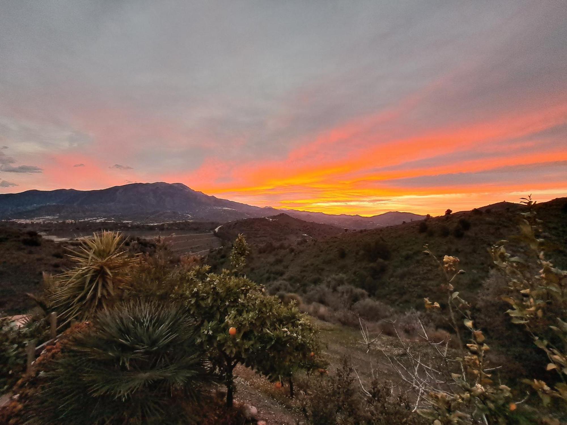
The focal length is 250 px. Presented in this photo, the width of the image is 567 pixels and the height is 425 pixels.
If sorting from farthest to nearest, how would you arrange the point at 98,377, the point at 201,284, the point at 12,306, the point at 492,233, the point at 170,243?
1. the point at 492,233
2. the point at 12,306
3. the point at 170,243
4. the point at 201,284
5. the point at 98,377

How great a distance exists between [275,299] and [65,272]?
6581mm

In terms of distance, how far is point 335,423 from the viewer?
4.52m

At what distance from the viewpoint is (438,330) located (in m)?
10.3

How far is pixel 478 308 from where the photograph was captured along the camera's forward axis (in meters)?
10.5

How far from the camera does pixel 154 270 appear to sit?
618cm

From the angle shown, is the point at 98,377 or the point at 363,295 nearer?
the point at 98,377

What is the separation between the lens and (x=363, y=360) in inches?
329

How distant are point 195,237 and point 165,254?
40387 mm

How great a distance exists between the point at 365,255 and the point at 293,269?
669 cm

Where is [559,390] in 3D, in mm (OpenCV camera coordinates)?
(1487, 959, 1333)

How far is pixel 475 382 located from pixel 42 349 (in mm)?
8410

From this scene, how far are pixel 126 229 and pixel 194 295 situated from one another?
52.2m

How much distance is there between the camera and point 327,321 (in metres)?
12.7

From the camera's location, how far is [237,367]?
7.56 m

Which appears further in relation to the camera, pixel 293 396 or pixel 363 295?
pixel 363 295

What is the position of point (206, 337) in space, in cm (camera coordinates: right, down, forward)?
(-128, 208, 414)

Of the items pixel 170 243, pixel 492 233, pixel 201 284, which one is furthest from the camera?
pixel 492 233

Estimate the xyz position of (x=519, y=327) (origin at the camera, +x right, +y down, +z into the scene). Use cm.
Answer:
(844, 413, 886)

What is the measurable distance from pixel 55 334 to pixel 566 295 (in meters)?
9.05

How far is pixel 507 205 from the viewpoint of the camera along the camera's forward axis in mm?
24938

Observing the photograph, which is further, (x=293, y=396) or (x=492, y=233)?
(x=492, y=233)

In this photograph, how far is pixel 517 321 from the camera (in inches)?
59.7
